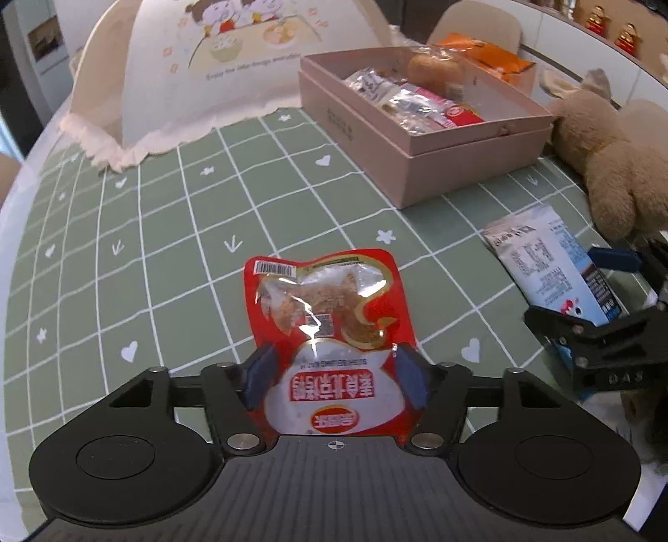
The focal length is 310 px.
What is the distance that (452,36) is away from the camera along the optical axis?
0.337 metres

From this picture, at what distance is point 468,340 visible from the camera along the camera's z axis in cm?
17.7

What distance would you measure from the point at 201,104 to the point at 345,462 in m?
0.381

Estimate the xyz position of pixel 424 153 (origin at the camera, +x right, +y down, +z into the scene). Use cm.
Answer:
(6.2, -8.5, 19.8)

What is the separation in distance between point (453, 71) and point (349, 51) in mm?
121

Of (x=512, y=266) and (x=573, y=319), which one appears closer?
(x=573, y=319)

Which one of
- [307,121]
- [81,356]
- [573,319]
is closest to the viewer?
[573,319]

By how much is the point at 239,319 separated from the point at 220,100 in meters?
0.275

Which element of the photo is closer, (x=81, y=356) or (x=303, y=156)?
(x=81, y=356)

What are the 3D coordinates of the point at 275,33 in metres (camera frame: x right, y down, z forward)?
(-0.073, -0.301, 0.298)

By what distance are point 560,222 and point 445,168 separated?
0.111 meters

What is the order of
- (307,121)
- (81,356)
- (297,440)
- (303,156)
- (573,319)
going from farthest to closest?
1. (307,121)
2. (303,156)
3. (81,356)
4. (573,319)
5. (297,440)

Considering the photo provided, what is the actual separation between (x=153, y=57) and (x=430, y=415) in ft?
1.388

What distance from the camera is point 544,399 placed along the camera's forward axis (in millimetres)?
70

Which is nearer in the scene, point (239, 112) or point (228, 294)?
point (228, 294)

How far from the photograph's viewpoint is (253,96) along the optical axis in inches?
12.61

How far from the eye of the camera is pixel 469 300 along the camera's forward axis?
19.3 centimetres

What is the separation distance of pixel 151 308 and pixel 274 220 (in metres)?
0.111

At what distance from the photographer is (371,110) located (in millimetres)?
211

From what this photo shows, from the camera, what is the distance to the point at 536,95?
28.5 centimetres

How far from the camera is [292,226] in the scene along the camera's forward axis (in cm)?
22.6

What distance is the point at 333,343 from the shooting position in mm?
149

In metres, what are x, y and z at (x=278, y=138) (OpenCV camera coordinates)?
(-0.056, -0.139, 0.291)
